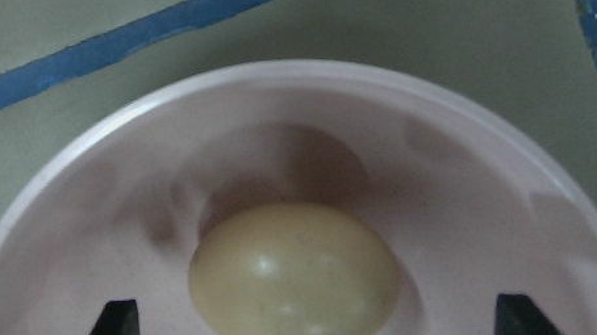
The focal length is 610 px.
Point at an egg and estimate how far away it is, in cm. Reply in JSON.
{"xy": [292, 280], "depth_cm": 16.6}
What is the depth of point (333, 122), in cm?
18.2
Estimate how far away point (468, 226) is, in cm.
18.8
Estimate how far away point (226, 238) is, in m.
0.172
